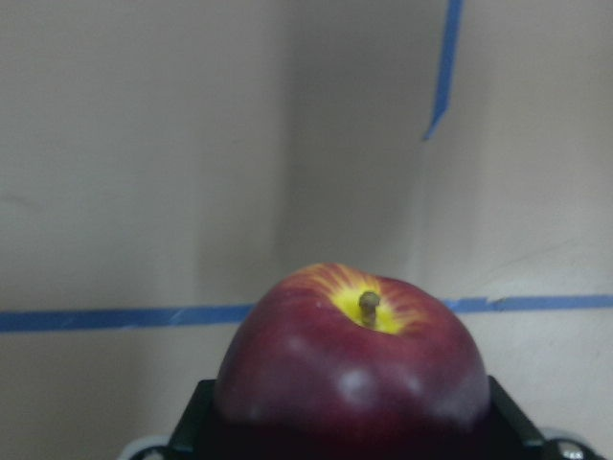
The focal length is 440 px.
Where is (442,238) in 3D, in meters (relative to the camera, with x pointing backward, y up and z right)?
(-0.269, -0.004, 0.081)

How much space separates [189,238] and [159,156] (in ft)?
0.137

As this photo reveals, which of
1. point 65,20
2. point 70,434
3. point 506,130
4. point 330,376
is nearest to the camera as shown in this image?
point 330,376

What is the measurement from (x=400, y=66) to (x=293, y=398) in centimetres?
19.0

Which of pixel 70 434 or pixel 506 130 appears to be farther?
pixel 506 130

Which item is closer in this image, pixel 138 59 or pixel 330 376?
pixel 330 376

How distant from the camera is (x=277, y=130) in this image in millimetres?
228

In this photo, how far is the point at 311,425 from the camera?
0.395 ft

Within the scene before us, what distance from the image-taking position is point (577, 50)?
27.9 cm

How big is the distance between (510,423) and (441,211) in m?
0.163

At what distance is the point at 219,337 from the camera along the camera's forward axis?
23.5 centimetres

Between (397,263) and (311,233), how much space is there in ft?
0.188

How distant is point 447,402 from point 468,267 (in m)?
0.163

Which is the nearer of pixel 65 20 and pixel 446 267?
pixel 65 20

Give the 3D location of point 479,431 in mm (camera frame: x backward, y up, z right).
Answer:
(-134, -60, 51)

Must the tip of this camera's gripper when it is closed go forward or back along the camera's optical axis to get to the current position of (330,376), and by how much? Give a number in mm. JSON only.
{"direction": "back", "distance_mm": 36}

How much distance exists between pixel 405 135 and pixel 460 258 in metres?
0.084

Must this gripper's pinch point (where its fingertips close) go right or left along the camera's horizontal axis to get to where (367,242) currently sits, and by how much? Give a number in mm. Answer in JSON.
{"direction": "right", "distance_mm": 21}

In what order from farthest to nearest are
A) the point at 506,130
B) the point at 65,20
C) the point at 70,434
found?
the point at 506,130, the point at 70,434, the point at 65,20

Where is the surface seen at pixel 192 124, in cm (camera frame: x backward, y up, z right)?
(-21.5, 5.2, -5.6)

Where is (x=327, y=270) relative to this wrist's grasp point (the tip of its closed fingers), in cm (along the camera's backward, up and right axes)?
(-1.0, 4.3, -0.6)

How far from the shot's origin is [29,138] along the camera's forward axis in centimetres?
19.5

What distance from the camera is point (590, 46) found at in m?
0.282

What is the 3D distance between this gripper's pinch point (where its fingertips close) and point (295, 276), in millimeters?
45

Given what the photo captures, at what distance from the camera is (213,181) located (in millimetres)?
222

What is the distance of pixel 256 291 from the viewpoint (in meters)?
0.237

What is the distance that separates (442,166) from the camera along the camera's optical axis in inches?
10.27
